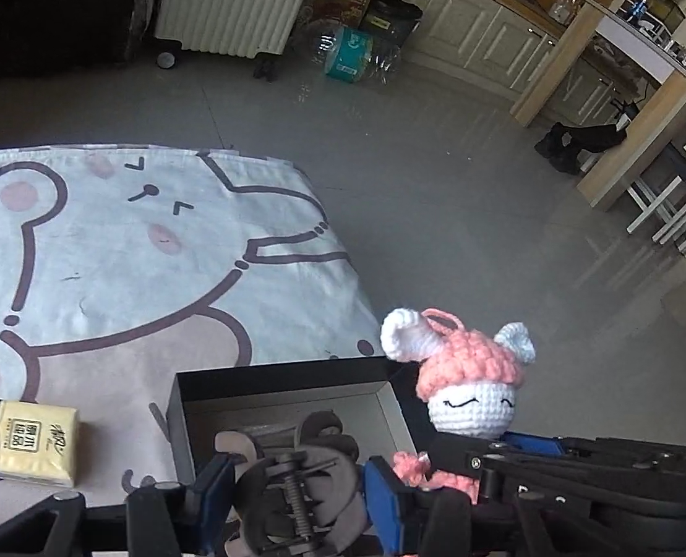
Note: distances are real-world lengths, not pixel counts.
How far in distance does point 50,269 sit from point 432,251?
2.445 feet

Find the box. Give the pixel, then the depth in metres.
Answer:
(283, 387), 0.348 metres

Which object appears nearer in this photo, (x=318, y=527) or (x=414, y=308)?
(x=318, y=527)

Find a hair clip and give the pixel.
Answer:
(295,502)

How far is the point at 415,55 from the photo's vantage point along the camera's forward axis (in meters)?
1.84

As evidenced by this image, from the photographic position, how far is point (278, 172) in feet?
1.94

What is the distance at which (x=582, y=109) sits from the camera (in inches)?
94.52

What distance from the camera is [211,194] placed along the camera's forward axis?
517mm

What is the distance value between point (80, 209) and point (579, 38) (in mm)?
2084

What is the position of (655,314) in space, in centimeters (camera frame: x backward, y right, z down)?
(-139.1, 113.7, 7.7)

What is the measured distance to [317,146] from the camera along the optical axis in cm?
105.0

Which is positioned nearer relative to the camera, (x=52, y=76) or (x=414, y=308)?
(x=414, y=308)

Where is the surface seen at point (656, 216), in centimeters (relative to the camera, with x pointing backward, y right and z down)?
(-180.4, 147.6, -35.7)

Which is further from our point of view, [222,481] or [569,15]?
[569,15]

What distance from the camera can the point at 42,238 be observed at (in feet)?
1.26

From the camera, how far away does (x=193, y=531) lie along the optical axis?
8.8 centimetres

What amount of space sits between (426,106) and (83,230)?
4.565 feet

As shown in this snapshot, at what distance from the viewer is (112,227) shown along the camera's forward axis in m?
0.43

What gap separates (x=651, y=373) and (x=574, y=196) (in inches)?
32.49
